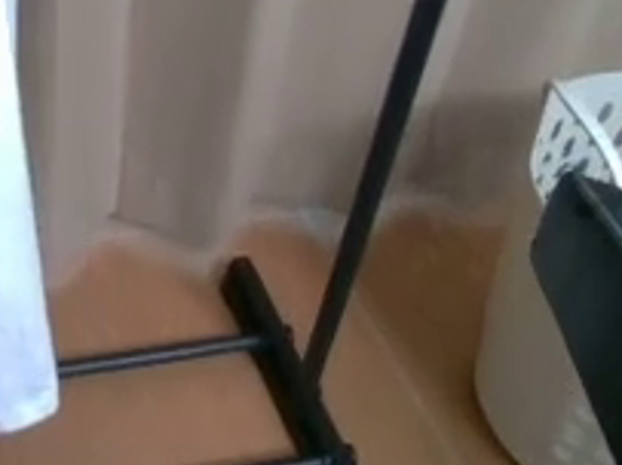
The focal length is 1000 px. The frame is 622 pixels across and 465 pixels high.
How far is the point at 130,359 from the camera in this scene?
1.046m

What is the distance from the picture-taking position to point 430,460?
1057 mm

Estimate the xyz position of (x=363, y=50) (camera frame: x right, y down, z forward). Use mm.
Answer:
(51, -198, 1134)

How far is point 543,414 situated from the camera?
997 millimetres

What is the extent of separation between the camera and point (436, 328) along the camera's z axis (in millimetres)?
1210

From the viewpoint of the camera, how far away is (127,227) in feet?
3.916

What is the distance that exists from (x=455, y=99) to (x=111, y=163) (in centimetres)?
42.3

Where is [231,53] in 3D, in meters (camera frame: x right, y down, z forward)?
(-0.083, -0.181, 1.026)

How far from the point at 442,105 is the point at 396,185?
4.70 inches

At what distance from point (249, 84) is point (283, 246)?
0.871ft

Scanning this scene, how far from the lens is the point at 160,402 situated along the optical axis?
3.395ft

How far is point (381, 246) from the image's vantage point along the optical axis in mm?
1304

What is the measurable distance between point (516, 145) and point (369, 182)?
0.516 metres

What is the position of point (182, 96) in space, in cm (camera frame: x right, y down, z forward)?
(-13.9, -14.6, 107.1)

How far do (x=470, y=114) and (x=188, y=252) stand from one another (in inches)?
14.96

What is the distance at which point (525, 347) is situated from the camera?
99.0 centimetres

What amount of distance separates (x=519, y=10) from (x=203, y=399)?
55.3 cm

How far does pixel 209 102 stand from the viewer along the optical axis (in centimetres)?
107.1
